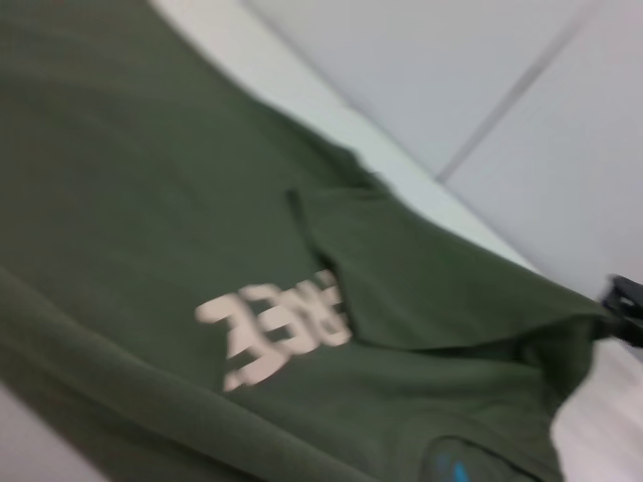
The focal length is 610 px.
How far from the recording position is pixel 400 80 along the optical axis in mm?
914

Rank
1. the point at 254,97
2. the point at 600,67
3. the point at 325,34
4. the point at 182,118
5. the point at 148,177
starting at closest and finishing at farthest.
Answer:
the point at 148,177
the point at 182,118
the point at 254,97
the point at 600,67
the point at 325,34

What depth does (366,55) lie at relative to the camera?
3.070 feet

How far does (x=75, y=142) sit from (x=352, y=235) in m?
0.22

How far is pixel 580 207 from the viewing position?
814 mm

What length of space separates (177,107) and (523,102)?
0.51 meters

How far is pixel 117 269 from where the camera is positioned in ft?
1.02

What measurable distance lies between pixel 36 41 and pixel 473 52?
59.4 centimetres

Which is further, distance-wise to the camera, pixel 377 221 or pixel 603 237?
pixel 603 237

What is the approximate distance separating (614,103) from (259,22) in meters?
0.54

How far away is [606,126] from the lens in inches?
30.97

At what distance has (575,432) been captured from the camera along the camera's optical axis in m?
0.51

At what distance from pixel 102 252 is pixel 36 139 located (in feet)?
0.32

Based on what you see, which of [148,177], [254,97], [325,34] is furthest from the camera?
[325,34]

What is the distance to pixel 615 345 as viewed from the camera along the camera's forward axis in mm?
767

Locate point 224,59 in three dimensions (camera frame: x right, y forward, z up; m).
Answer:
(-0.106, 0.720, 0.217)

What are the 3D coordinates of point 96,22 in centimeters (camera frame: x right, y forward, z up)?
(-20.1, 57.0, 20.5)

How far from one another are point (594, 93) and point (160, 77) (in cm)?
54.9

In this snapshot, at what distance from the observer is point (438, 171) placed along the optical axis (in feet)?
2.95

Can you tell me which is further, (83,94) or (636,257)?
(636,257)

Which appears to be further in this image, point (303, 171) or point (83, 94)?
point (303, 171)

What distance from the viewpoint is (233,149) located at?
520 millimetres

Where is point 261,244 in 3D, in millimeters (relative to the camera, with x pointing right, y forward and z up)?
(-36, 419, 0)
